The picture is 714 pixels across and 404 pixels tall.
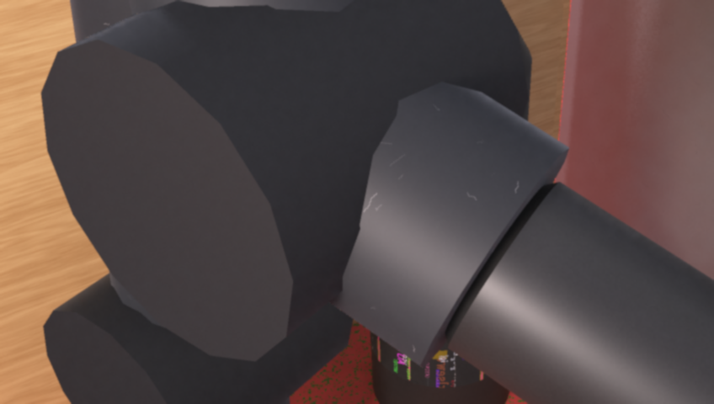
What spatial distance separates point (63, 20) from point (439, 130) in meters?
0.29

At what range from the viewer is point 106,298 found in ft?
1.42

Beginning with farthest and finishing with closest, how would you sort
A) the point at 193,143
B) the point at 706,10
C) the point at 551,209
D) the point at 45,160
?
the point at 706,10 > the point at 45,160 > the point at 551,209 > the point at 193,143

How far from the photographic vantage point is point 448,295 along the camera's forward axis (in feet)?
0.84

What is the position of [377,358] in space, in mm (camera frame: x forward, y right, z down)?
(632, 12, 94)

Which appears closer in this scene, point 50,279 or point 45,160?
point 45,160

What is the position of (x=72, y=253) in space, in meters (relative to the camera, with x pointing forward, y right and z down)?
(0.573, -0.155, 0.028)

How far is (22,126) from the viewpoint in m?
0.52

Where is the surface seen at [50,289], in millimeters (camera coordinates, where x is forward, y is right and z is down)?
(577, -169, 48)

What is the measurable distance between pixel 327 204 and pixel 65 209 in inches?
13.31

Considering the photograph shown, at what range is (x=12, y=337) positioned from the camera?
581mm

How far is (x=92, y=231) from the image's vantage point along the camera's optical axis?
30.5 centimetres

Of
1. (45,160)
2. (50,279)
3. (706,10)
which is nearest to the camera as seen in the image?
(45,160)

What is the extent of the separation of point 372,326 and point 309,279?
0.108ft

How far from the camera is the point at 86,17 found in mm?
340

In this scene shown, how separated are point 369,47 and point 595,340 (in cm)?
9.2

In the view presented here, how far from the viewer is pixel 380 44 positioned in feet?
0.88

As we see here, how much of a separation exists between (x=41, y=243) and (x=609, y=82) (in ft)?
2.53

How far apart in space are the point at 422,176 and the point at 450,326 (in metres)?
0.04

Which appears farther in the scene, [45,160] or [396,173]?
[45,160]

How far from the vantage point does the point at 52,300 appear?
582 millimetres

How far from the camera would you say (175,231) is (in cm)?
27.2
